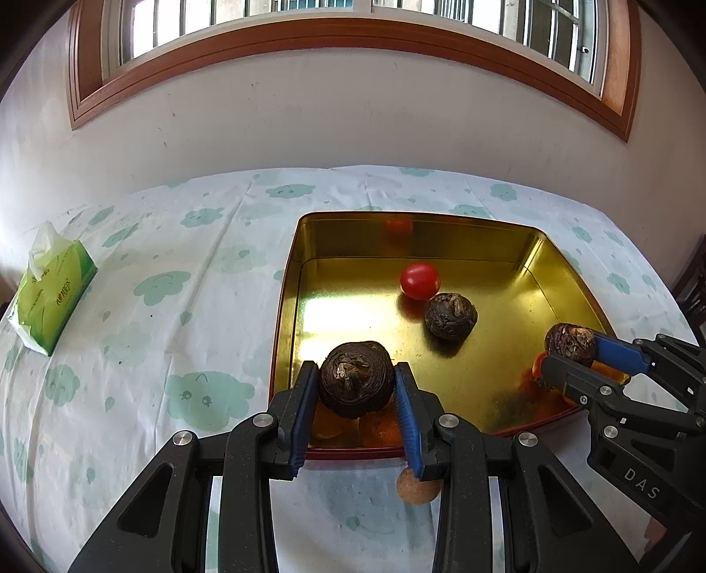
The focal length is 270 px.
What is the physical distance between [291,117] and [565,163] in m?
0.674

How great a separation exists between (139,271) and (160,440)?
198mm

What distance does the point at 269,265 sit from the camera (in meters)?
0.240

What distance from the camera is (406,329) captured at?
0.647 ft

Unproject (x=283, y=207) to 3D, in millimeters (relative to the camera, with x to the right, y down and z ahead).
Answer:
(-88, -113, 314)

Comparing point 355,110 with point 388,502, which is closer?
point 388,502

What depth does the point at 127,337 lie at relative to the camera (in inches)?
6.81

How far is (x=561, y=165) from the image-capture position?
487 mm

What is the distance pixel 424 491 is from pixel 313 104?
57.5cm

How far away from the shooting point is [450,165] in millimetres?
518

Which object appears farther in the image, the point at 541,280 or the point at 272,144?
the point at 272,144

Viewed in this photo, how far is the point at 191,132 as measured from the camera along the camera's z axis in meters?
0.425

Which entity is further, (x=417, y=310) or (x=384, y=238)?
(x=384, y=238)

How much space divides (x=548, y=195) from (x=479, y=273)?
366mm

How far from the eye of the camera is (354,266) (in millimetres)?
240

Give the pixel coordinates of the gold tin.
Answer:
[287, 309]

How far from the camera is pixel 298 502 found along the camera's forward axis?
0.374 feet

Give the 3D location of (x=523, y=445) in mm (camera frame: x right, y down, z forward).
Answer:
(50, 44, 61)
